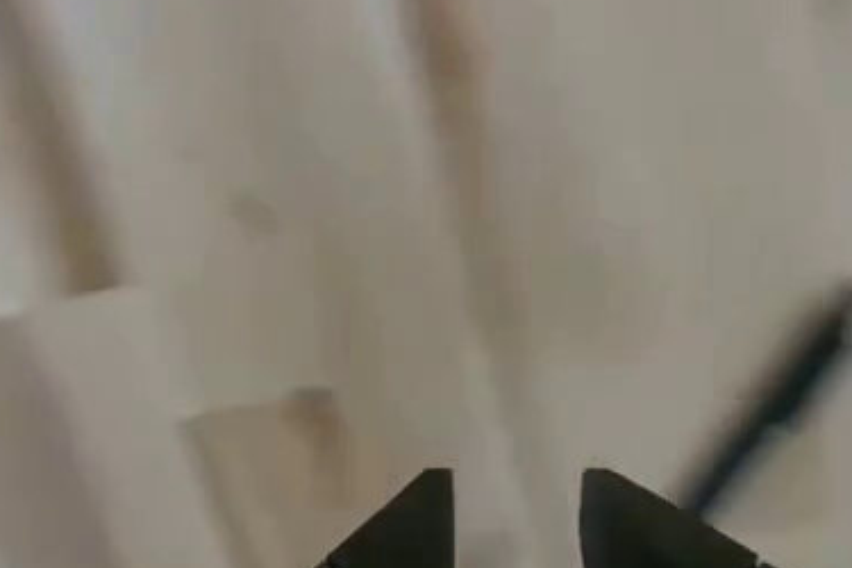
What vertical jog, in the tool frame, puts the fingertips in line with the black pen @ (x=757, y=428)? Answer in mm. 35mm down
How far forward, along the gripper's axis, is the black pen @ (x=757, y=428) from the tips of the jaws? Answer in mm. 109mm
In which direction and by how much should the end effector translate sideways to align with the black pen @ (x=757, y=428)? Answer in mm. 79mm to the right
